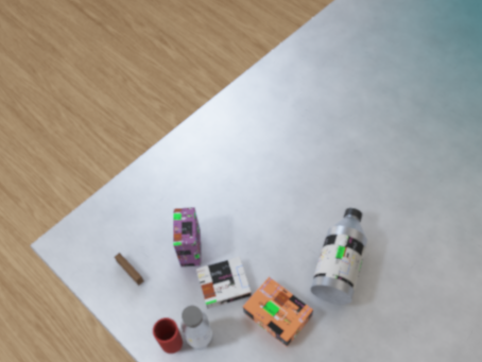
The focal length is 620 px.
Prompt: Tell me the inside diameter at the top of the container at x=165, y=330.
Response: Around 33 mm

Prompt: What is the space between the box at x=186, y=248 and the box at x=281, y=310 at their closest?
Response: Around 109 mm

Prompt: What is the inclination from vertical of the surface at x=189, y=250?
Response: Around 0 degrees

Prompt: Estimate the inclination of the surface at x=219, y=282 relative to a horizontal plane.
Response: Around 0 degrees

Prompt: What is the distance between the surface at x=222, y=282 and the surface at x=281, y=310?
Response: Around 109 mm

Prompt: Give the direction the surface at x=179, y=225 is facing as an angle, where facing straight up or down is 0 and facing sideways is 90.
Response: Around 0 degrees

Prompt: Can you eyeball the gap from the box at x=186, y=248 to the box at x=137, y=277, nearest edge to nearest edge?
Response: Around 65 mm

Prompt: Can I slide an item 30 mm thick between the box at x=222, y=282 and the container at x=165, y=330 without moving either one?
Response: Yes

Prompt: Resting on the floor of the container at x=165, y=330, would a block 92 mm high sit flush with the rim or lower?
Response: No

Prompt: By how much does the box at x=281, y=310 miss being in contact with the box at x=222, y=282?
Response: Around 9 mm

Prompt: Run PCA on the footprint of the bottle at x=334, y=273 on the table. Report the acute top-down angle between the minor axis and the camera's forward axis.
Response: Around 71 degrees

